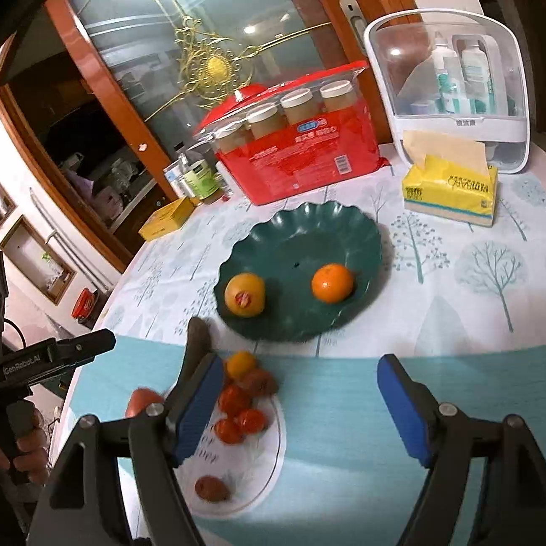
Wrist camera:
1. Given a 4 inches finger opening, is the small orange near (333, 281) narrow enough?
Yes
2. The small orange near (333, 281) stays put; if you carried the small wrinkled brown-red fruit near (209, 488) there, would you move it right or left across the image?
right
3. where is the small wrinkled brown-red fruit near (209, 488) relative to the green wavy plate near (284, 249) in camera left/right, up/down, forward/back terms? (Unit: inches) Use signs: + is right and up and forward.
-2.6, -10.2, -8.0
4. Relative to where the small wrinkled brown-red fruit near (209, 488) is in the frame, is the small orange near (333, 281) up or down?
up
